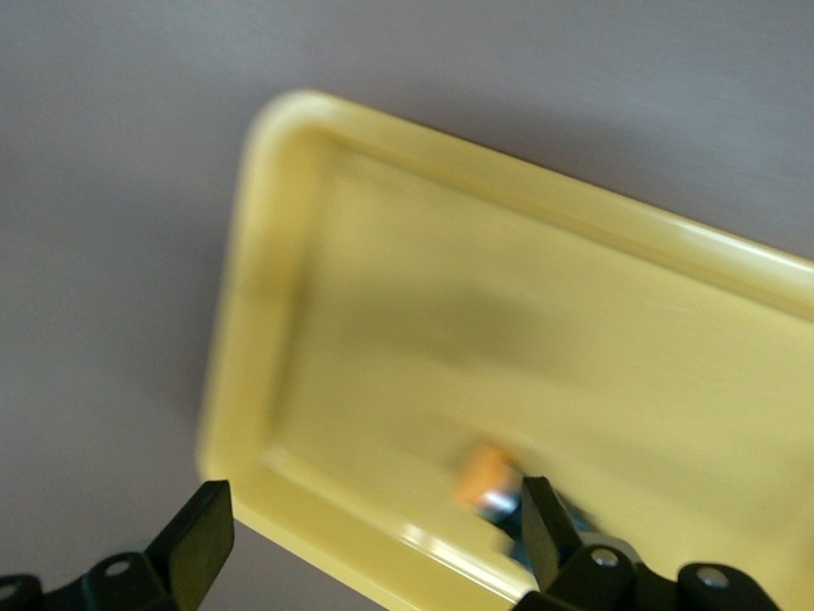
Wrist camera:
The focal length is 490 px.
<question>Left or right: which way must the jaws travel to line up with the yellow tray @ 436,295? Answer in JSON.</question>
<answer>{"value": "right"}</answer>
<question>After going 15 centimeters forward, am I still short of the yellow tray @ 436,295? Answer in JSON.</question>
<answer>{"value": false}</answer>
